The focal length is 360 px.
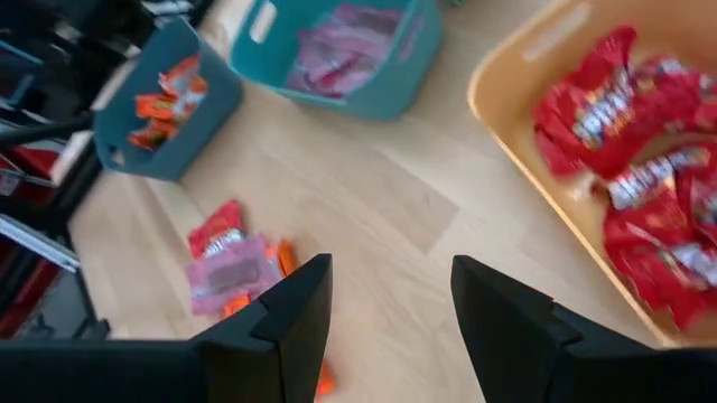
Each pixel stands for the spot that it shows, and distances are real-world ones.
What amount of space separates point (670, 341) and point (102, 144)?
62.6 centimetres

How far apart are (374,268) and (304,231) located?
91 millimetres

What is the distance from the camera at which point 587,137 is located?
23.6cm

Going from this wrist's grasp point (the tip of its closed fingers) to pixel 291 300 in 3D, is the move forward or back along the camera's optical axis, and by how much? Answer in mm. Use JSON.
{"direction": "back", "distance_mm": 37}

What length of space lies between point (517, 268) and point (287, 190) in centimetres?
24.4

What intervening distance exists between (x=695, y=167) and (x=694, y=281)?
6.5cm

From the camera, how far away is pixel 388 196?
1.096 feet

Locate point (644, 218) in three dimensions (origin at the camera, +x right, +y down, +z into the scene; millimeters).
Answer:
(171, 9, 216)

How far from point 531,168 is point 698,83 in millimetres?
104

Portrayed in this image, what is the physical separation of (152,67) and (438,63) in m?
0.41

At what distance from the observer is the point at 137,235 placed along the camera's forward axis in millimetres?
520

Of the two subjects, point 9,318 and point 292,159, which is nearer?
point 292,159

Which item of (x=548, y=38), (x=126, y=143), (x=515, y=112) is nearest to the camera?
(x=548, y=38)

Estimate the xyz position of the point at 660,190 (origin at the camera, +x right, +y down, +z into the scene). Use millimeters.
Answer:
(176, -8, 211)

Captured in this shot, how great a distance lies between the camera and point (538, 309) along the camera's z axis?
70 mm

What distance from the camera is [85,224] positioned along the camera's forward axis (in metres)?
0.61

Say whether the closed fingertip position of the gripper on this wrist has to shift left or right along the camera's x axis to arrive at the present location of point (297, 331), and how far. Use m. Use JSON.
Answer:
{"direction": "left", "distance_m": 0.022}

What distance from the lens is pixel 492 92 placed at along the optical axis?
0.24 meters

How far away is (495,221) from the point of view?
0.923 feet

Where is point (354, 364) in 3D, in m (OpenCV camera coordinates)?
(-0.006, 0.137, 0.307)

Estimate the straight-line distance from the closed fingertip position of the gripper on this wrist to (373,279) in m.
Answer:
0.21

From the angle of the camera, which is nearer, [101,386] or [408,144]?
[101,386]

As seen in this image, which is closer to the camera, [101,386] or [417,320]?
[101,386]

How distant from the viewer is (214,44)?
0.56 metres

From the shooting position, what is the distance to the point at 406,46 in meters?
0.29

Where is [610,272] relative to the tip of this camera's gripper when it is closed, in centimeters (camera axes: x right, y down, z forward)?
(12.8, 2.0, 9.1)

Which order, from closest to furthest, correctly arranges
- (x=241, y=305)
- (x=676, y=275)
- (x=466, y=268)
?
(x=466, y=268) < (x=676, y=275) < (x=241, y=305)
